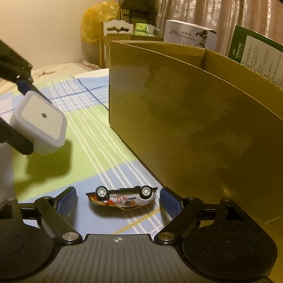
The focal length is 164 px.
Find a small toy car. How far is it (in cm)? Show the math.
Location: (122, 197)
Endpoints: (88, 198), (156, 197)
Apparent size = √((156 - 88)² + (198 - 197)²) = 68 px
Real size ≈ 5.7 cm
Distance = focal length · real size / apparent size = 164 · 5.7 / 68 = 13.7 cm
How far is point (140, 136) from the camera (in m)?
0.173
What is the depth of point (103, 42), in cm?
114.5
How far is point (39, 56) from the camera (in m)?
1.243
